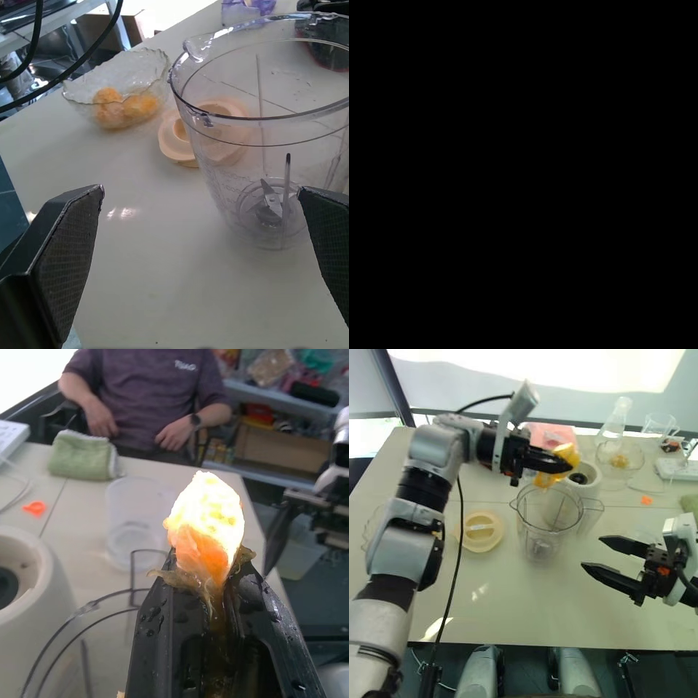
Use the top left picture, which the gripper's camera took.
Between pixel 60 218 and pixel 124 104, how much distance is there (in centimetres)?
37.8

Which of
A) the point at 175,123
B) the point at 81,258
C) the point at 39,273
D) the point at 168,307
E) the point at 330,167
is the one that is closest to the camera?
the point at 39,273

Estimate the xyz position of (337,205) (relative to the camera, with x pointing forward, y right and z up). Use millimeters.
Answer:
(77, 44, -8)

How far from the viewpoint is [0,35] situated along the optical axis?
1.150 metres

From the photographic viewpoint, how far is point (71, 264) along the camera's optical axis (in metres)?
0.071

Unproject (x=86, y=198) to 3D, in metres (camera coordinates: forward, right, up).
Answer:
(0.084, -0.026, -0.007)

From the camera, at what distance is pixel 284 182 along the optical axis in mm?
173

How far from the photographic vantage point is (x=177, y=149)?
375 mm

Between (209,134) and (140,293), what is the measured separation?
0.632 ft

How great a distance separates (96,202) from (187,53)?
151 millimetres

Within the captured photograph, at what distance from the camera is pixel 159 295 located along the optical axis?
0.276 m

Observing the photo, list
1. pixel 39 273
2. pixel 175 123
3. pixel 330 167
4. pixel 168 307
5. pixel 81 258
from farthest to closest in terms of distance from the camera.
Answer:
pixel 175 123 > pixel 168 307 > pixel 330 167 > pixel 81 258 > pixel 39 273

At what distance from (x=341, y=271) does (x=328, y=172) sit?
0.347 ft

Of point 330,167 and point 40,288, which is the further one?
point 330,167

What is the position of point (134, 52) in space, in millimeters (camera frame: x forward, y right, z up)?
(514, -71, 219)

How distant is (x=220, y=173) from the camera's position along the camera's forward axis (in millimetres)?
193

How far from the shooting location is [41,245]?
0.060m

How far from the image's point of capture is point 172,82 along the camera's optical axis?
7.09 inches

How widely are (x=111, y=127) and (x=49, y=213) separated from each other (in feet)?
1.331

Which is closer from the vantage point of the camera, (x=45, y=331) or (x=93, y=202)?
(x=45, y=331)

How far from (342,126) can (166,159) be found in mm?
278

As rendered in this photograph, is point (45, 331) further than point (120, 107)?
No

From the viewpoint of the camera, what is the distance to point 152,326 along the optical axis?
0.260m
